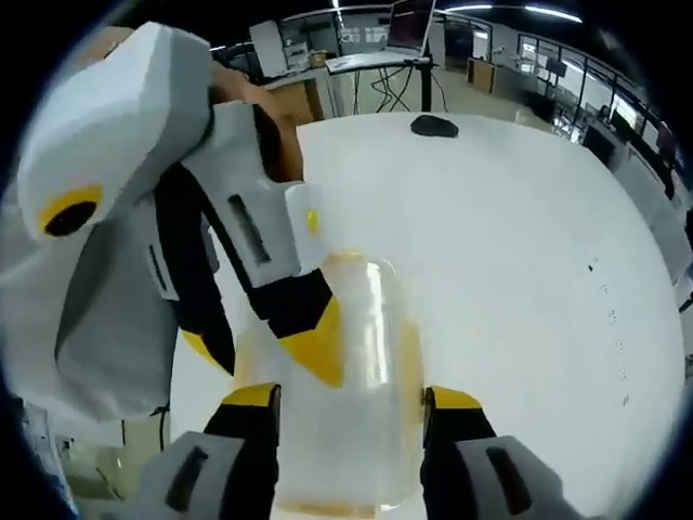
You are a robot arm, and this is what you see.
* **the spot at [235, 186] depth (cm):** 6.6
* **point-to-point distance the spot at [513, 242]–the spot at [350, 326] (cm):** 22.8
* **viewer distance to the spot at [321, 299] (cm):** 9.3
* **the spot at [350, 326] distance to camera (cm):** 21.5
